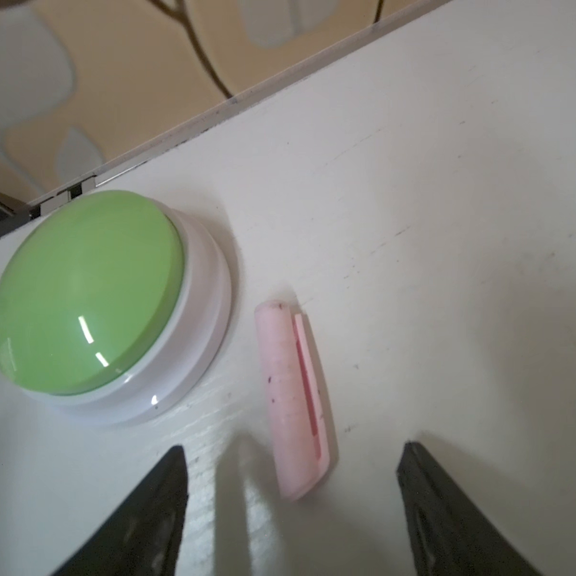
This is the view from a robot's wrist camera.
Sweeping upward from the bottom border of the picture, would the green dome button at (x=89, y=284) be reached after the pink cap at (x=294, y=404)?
yes
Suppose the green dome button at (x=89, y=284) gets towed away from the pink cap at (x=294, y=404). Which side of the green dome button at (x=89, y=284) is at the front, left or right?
left
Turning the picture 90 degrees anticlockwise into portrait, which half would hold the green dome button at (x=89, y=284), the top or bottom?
bottom
